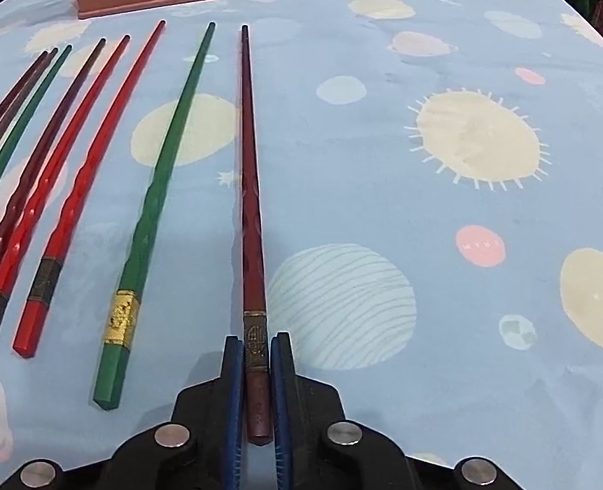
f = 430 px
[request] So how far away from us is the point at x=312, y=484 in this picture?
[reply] 0.070 m
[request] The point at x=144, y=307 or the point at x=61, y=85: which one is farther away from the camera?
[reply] the point at x=61, y=85
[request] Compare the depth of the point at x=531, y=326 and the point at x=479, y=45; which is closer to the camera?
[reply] the point at x=531, y=326
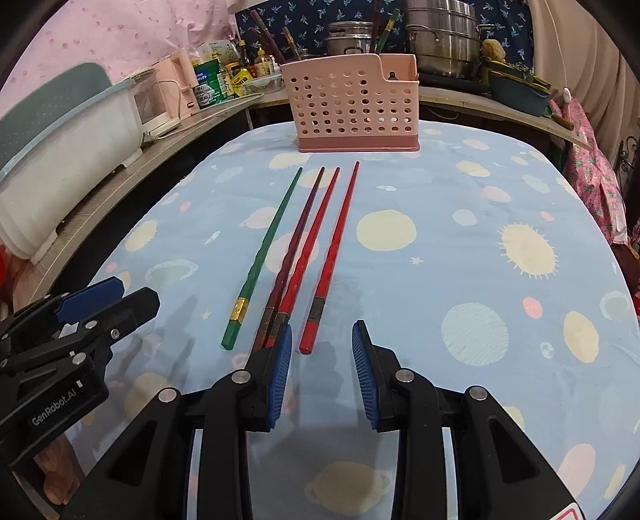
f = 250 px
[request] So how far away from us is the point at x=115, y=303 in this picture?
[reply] 0.094 m
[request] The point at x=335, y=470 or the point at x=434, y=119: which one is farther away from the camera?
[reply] the point at x=434, y=119
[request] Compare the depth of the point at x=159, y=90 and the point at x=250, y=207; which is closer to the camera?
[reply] the point at x=250, y=207
